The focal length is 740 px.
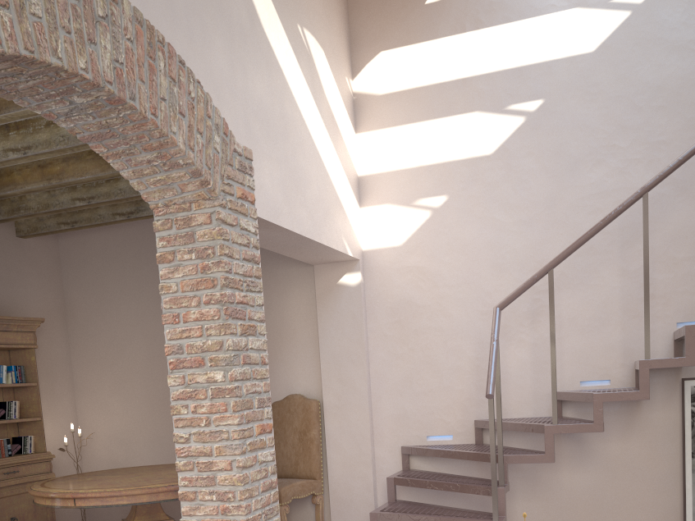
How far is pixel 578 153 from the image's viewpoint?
5680mm

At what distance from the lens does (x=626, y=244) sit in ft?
18.0

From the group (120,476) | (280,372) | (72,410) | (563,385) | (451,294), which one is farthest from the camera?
(72,410)

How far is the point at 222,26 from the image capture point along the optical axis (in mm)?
4283

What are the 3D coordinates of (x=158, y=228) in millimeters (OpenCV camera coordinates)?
(-972, -153, 4034)

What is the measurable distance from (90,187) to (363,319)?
2218 millimetres

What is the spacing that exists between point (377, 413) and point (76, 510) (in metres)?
3.05

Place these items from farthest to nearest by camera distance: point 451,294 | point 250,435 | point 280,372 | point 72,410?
point 72,410 → point 280,372 → point 451,294 → point 250,435

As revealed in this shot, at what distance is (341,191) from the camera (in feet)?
19.0

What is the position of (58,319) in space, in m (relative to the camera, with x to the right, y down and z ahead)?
(-2.63, 0.52, 6.91)

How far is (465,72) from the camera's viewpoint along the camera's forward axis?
6.03m

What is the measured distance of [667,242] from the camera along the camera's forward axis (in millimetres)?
5388

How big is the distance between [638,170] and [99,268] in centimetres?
452

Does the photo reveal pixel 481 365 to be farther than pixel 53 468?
No

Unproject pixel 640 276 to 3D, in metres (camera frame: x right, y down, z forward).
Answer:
(2.05, 0.12, 5.41)

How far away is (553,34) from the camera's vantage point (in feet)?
19.2

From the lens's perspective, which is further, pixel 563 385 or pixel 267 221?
pixel 563 385

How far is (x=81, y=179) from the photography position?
514 cm

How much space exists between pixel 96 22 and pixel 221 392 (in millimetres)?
1668

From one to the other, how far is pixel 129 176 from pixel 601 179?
3328 mm

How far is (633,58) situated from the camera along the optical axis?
5649mm

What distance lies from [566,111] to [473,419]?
2.26m
